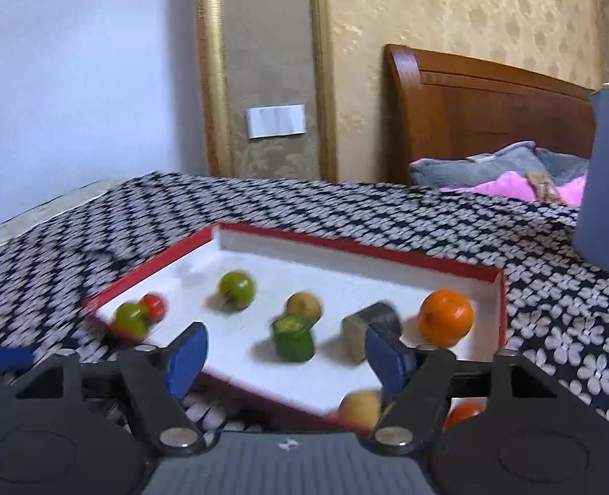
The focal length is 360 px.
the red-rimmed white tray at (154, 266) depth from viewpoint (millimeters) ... 350
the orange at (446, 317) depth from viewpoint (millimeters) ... 251
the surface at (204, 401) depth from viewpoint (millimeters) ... 226
